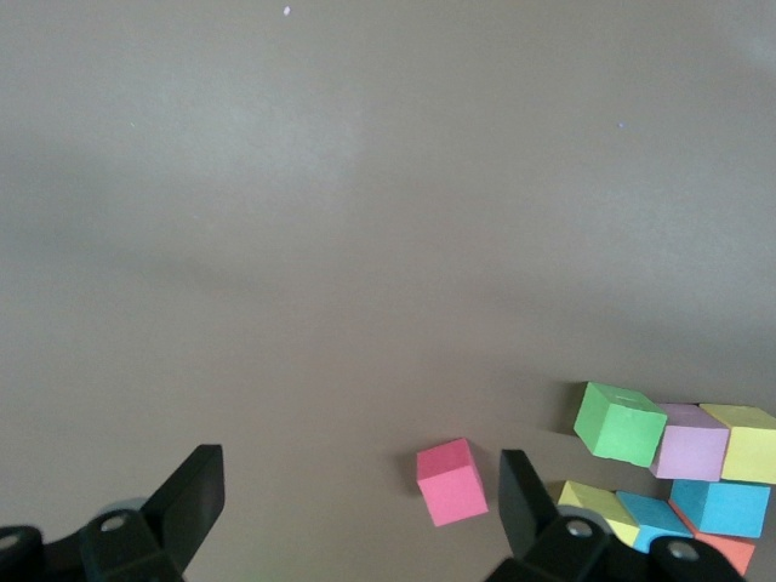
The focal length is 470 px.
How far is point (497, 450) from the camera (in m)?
0.553
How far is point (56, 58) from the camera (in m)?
0.502
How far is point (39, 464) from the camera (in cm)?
59.6
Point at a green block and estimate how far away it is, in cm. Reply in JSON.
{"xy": [621, 424], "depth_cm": 47.1}
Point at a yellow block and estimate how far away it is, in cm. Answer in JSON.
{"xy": [749, 457], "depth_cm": 46.8}
